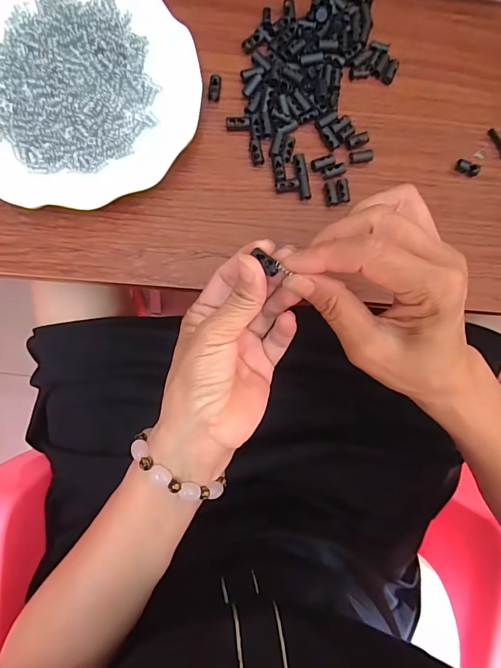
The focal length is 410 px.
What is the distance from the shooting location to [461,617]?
38.3 centimetres

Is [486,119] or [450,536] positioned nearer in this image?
[486,119]

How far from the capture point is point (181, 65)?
31.1 centimetres

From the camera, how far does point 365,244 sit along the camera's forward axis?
202mm

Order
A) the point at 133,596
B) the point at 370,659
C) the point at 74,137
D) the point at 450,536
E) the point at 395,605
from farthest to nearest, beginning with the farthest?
the point at 395,605
the point at 450,536
the point at 74,137
the point at 133,596
the point at 370,659

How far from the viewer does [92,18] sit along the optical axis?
30.7 centimetres

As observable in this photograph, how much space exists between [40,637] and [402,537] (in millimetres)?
338

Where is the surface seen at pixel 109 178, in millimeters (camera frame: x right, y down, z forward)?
(-104, -114, 300)

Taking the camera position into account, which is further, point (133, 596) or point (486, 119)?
point (486, 119)

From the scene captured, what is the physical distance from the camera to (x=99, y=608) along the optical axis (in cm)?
25.8

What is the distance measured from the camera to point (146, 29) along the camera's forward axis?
0.311 metres

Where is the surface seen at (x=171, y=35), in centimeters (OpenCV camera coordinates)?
(-6.0, -22.6, 30.9)

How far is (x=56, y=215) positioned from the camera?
308mm

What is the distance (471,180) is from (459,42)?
0.139 metres

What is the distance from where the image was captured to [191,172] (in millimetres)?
322

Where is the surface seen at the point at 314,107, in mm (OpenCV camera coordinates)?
(52, -184, 331)

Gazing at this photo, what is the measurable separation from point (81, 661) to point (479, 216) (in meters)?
0.440

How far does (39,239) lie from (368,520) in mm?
389

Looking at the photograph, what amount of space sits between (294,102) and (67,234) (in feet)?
0.681

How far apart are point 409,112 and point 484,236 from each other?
0.413ft

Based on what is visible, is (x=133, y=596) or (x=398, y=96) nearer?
(x=133, y=596)

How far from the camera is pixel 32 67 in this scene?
29.9 cm

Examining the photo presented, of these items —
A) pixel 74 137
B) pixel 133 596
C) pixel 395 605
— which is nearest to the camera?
pixel 133 596
